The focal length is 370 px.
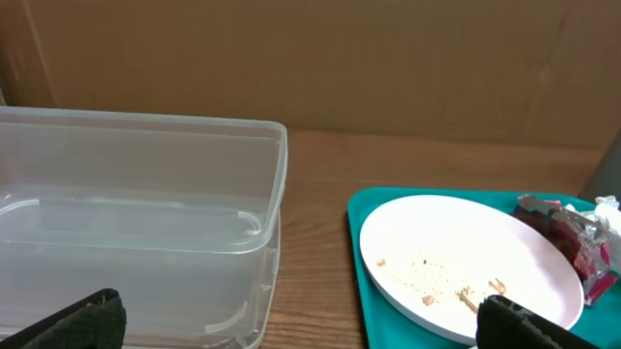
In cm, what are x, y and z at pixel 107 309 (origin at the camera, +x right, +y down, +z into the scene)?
(-4.8, 3.2, 8.6)

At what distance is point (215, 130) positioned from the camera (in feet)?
1.186

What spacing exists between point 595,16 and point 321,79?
0.393m

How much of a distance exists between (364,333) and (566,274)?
19.1 cm

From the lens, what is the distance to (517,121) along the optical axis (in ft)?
1.966

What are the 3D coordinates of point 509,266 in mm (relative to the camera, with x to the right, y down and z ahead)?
(186, 86, 346)

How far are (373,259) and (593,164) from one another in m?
0.451

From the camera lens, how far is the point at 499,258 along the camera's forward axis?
355 mm

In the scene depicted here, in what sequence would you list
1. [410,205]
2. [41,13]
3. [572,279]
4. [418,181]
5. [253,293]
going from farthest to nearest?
[41,13]
[418,181]
[410,205]
[572,279]
[253,293]

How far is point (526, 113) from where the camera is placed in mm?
593

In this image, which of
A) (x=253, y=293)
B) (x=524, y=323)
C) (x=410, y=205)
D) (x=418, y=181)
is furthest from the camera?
(x=418, y=181)

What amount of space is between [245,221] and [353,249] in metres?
0.118

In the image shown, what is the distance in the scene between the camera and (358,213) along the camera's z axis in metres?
0.406

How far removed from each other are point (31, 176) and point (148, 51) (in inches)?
9.92

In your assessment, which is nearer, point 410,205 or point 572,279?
point 572,279

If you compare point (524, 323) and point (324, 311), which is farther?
point (324, 311)

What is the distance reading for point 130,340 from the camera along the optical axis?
0.860 feet

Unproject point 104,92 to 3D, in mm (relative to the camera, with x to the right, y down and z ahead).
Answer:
(-332, -131, 588)

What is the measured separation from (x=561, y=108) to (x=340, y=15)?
38.0cm

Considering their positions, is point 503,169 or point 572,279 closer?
point 572,279

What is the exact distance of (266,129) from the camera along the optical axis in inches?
13.89

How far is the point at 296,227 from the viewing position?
0.390 meters

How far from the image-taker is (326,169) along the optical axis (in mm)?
503
